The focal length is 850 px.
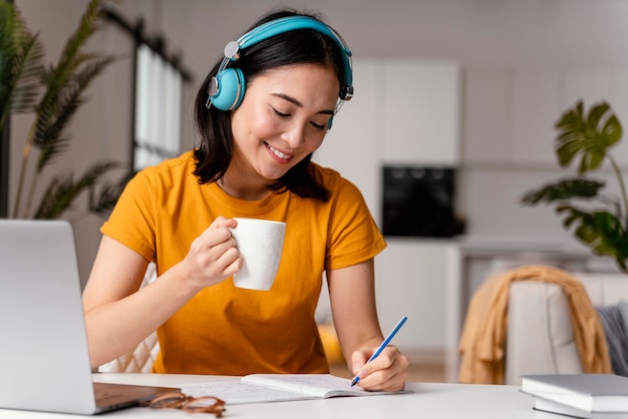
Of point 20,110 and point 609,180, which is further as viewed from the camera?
point 609,180

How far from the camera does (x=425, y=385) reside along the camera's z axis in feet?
4.40

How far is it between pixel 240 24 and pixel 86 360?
730 centimetres

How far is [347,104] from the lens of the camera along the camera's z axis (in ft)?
22.1

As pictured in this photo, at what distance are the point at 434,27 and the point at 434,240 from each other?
6.72ft

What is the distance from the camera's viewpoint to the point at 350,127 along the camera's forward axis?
23.4 ft

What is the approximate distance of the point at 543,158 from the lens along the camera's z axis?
7.50m

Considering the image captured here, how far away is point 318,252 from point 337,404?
0.55 meters

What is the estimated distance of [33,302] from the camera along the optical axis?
36.9 inches

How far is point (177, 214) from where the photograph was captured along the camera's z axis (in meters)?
1.62

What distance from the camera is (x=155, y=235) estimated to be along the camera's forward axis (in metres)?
1.58

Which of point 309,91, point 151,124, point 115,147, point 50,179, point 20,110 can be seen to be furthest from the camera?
point 151,124

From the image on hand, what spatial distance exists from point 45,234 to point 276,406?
1.26 ft

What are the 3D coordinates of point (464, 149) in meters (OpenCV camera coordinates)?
(1.35, -0.53, 7.55)

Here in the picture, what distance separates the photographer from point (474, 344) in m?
3.05

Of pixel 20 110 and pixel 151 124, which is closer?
pixel 20 110

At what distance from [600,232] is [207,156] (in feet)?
7.42

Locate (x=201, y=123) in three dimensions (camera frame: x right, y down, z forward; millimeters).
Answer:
(-224, -171, 1682)

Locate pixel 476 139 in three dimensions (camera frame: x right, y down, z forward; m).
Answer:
(1.44, -0.62, 7.51)

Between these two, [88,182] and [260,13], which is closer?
[88,182]

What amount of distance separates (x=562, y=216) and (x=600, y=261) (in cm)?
122

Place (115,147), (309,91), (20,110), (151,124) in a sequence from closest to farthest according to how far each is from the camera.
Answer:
(309,91) → (20,110) → (115,147) → (151,124)

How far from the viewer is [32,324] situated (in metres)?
0.94
